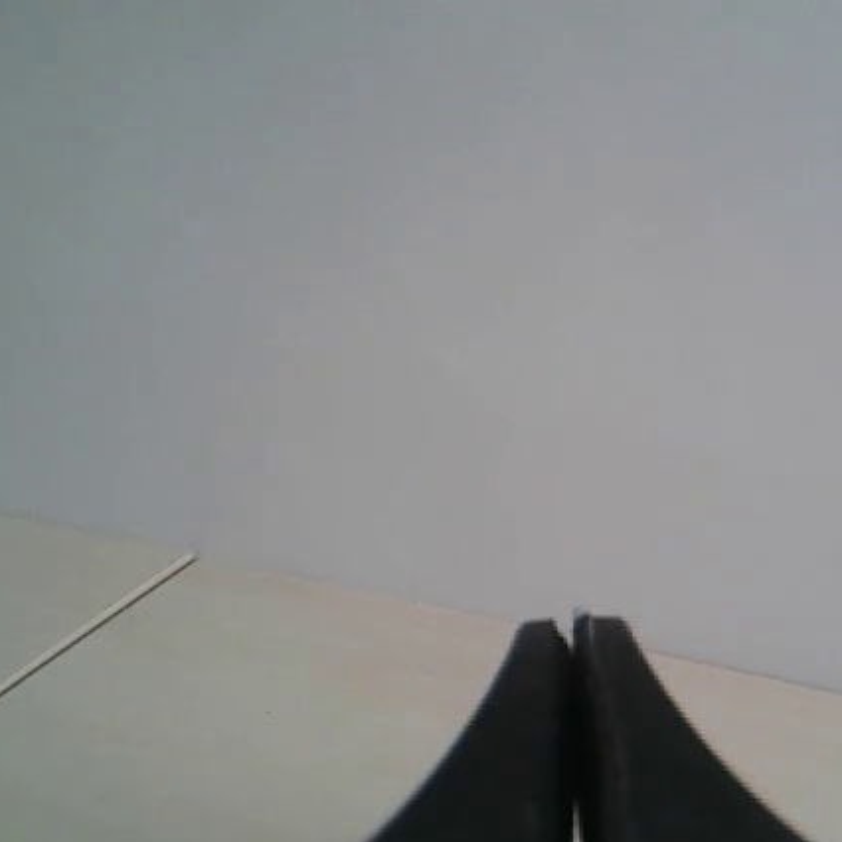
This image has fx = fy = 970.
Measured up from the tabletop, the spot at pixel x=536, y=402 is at 0.18 metres.
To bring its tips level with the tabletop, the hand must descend 0.27 metres.
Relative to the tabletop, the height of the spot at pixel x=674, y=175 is 0.35 metres.
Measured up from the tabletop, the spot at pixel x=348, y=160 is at 0.32 metres.
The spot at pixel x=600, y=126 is 0.37 metres above the tabletop.
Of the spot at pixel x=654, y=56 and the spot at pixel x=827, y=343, the spot at pixel x=827, y=343 is lower.
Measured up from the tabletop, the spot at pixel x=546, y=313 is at 0.24 metres.
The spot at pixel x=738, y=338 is 0.25 metres above the tabletop.
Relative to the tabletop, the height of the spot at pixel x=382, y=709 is 0.00 metres.
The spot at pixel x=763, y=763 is 0.00 metres above the tabletop.
